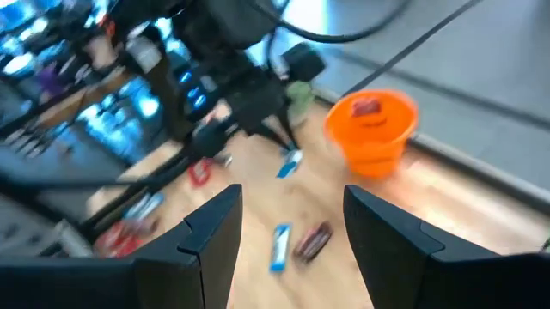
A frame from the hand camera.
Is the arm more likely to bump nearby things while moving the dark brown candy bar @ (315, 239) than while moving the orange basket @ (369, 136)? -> no
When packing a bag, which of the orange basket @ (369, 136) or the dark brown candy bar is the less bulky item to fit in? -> the dark brown candy bar
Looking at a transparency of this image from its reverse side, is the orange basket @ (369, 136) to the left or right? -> left
